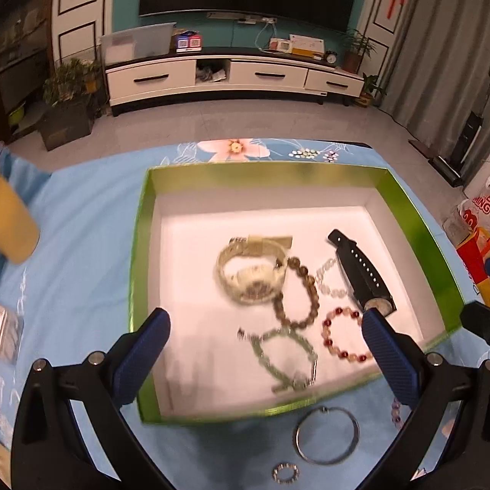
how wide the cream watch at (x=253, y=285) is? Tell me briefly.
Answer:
Close to 60 millimeters.
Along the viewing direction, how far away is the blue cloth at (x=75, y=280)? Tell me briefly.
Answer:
Depth: 186 millimeters.
